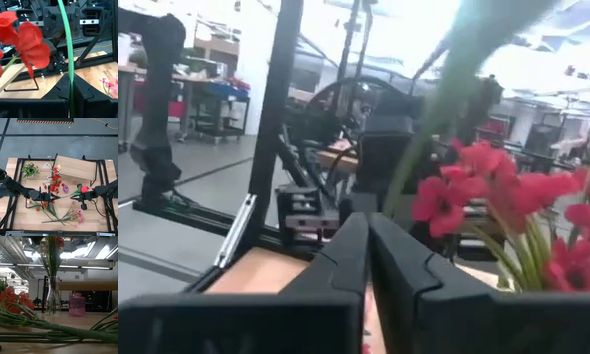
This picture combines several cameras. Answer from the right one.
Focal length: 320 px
Q: Pixel (246, 75) is how far from the camera?
A: 176.3 inches
Q: How much more distant than pixel (143, 208) is pixel (558, 84)?
A: 129.8 inches
Q: Give me the range from the camera to pixel (568, 80).
A: 155.5 inches
